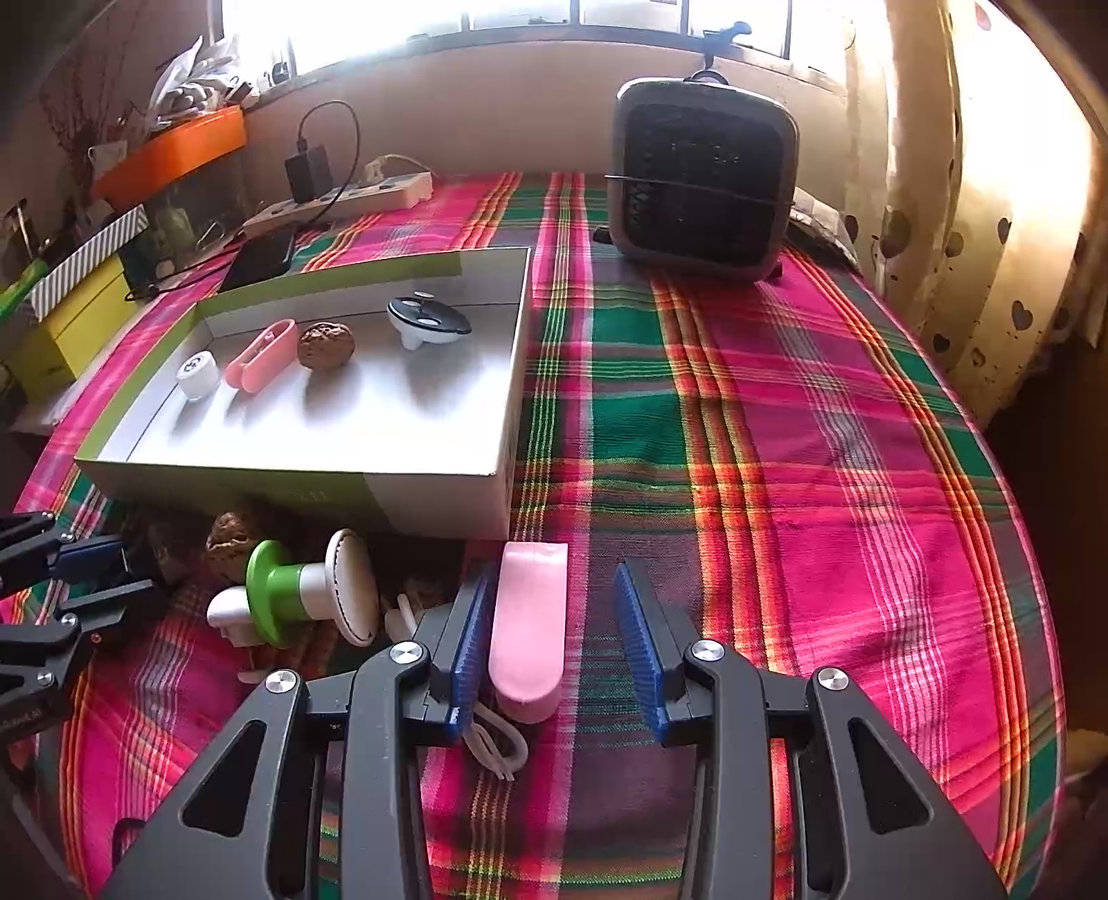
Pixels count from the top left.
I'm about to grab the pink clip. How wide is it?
1.7 centimetres
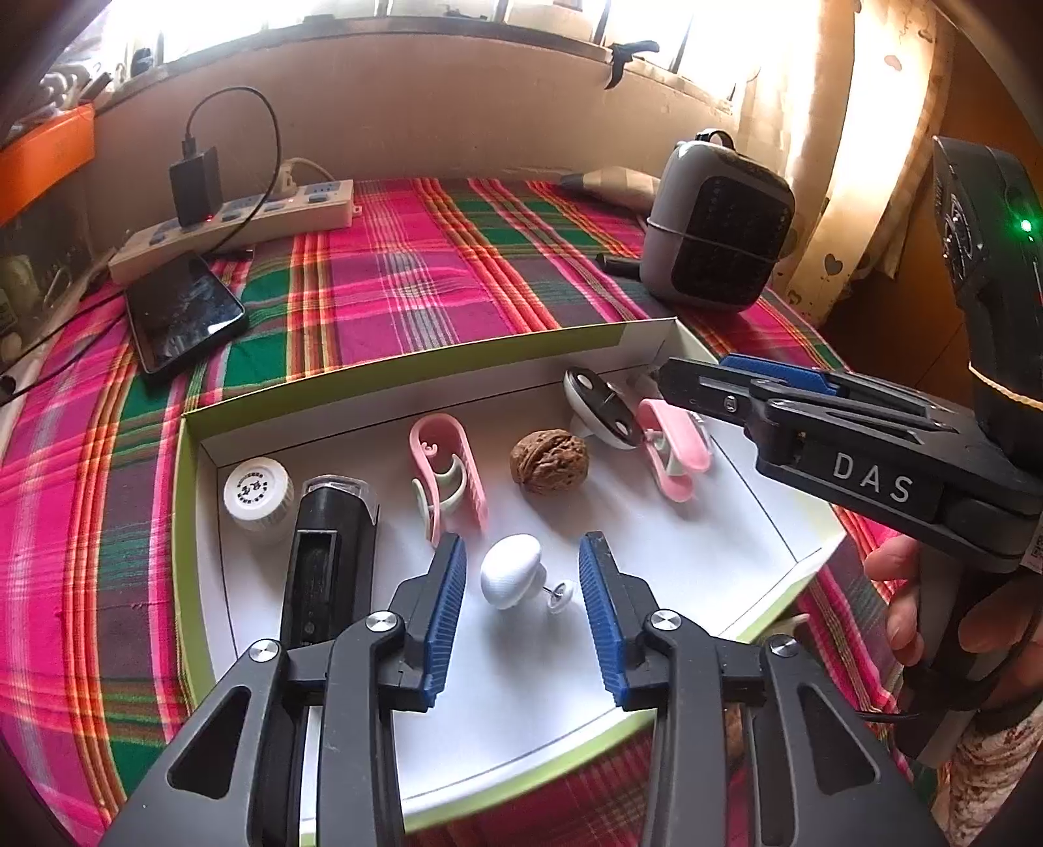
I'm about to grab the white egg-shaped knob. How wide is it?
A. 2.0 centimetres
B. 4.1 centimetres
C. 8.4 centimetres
A
